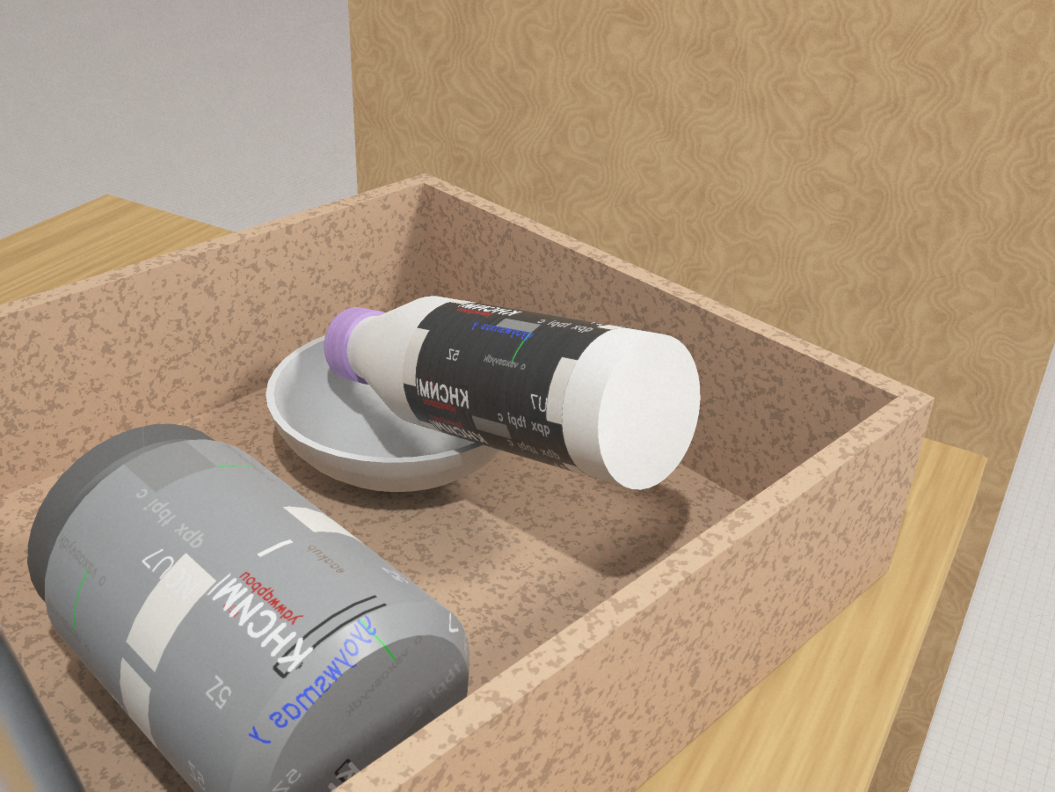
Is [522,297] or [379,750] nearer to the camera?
[379,750]

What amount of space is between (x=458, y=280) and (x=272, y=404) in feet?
0.421

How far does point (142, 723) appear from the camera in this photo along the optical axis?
29.4 centimetres

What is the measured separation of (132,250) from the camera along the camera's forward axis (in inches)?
24.47

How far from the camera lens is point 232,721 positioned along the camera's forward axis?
264 mm

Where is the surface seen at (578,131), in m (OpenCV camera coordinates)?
(0.036, -0.188, 0.806)

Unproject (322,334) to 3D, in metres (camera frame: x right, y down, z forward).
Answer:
(-0.093, -0.028, 0.512)

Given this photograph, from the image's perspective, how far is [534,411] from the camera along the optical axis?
0.356m

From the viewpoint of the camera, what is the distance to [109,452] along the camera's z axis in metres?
0.332

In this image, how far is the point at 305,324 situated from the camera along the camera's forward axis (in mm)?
502

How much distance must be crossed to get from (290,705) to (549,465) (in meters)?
0.211

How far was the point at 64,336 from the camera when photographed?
0.421m

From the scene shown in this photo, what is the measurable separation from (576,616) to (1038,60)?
0.457 meters

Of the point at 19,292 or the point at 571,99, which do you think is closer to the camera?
the point at 19,292

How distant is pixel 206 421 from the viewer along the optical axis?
47.7 centimetres

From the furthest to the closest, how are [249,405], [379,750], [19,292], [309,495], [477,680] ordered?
1. [19,292]
2. [249,405]
3. [309,495]
4. [477,680]
5. [379,750]

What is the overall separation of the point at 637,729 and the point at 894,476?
131 mm
